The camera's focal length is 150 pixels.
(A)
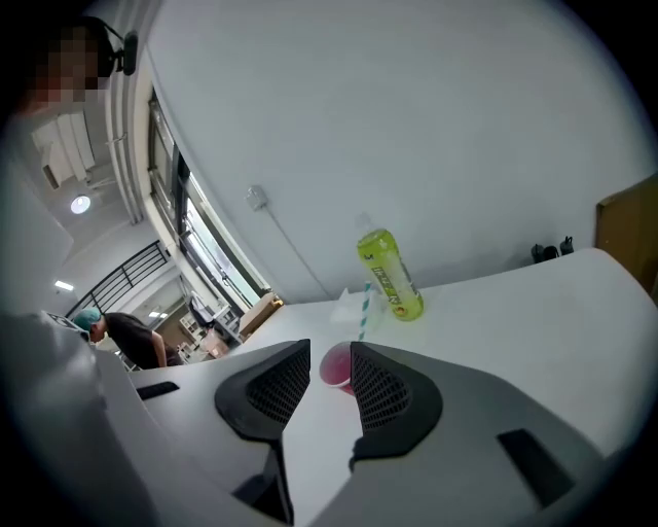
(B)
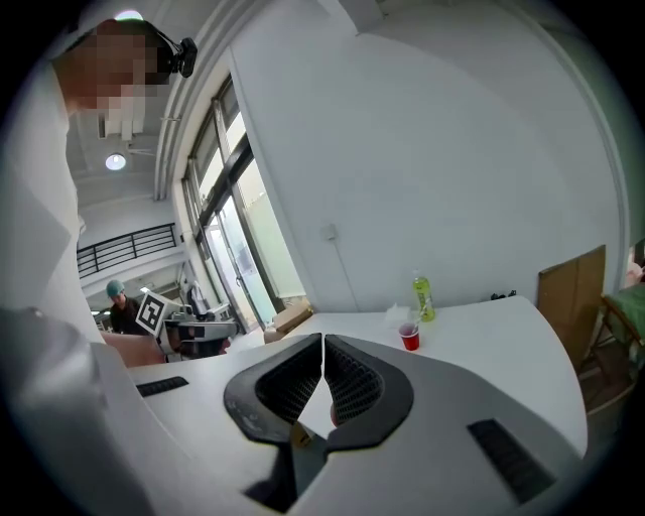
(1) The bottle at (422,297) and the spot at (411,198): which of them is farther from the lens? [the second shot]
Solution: the spot at (411,198)
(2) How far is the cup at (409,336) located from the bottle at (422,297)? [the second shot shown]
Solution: roughly 16.2 cm
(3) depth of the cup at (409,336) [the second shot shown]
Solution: roughly 41.0 cm
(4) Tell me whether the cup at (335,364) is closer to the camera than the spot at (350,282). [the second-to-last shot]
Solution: yes
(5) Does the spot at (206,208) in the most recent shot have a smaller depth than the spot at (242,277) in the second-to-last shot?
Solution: no
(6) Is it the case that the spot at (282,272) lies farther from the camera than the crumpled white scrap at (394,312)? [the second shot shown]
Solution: yes
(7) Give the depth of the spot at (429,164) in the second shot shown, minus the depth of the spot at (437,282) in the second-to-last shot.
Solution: 10.8 cm
